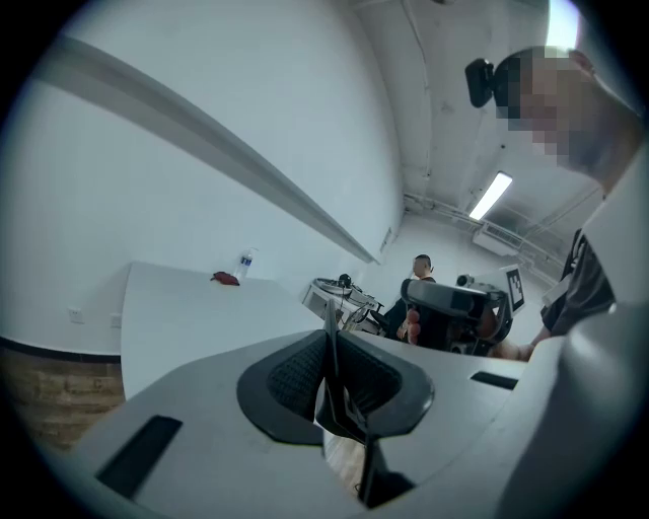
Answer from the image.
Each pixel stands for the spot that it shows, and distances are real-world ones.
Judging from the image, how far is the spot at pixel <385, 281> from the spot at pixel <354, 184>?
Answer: approx 255 cm
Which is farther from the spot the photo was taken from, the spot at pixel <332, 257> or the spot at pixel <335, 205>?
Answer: The spot at pixel <332, 257> is the more distant one.
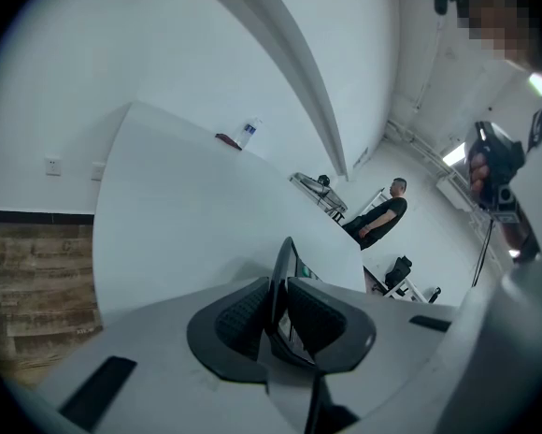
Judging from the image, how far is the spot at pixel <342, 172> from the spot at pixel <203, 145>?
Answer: approx 280 cm
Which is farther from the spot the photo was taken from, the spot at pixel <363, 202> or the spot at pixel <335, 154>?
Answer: The spot at pixel <363, 202> is the more distant one.
